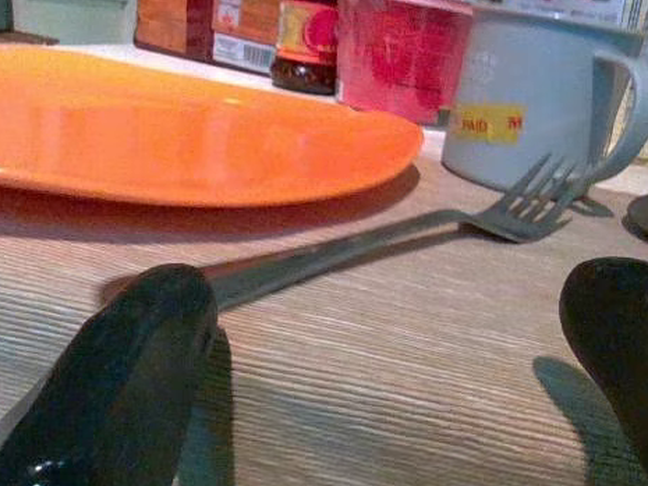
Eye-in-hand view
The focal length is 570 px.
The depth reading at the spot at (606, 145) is 0.253 metres.
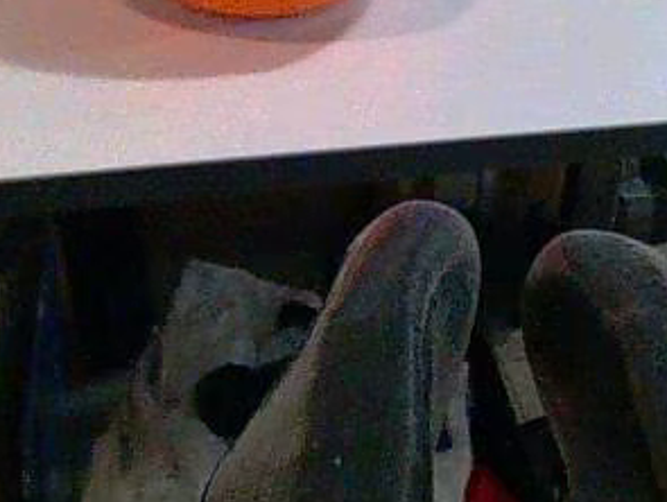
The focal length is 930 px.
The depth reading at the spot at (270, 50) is 0.399 metres.
